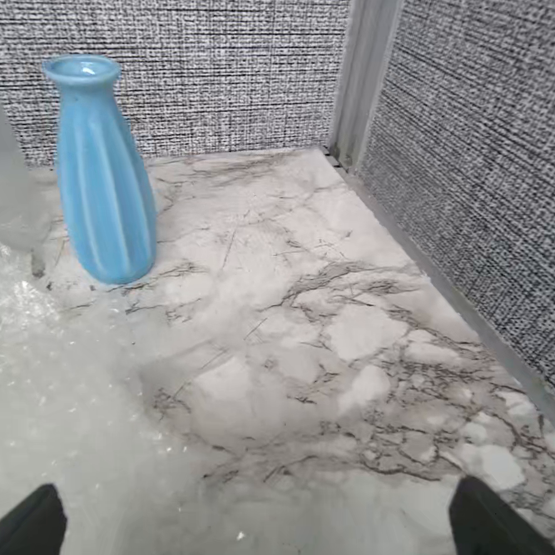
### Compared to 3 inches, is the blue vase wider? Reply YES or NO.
NO

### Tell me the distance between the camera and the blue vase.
8.6 inches

